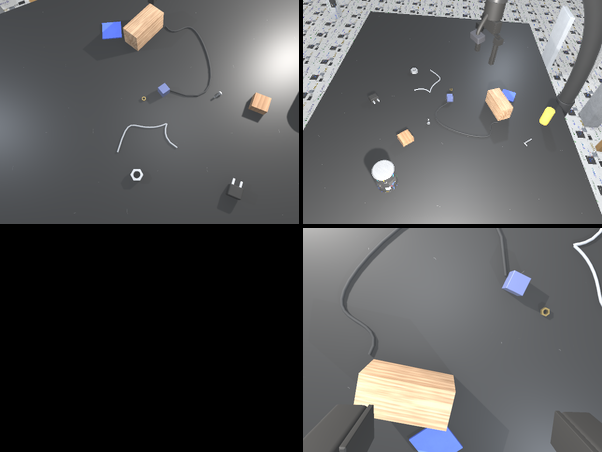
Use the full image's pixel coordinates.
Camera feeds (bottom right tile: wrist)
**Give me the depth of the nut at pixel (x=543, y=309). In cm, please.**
39.1

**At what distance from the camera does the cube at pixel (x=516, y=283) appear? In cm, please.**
36.0

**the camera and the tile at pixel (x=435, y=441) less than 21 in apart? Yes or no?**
Yes.

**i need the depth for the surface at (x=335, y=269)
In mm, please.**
372

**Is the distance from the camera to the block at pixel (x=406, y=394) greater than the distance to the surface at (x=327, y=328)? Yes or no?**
No.

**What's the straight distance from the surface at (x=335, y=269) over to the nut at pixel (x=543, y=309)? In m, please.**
0.335

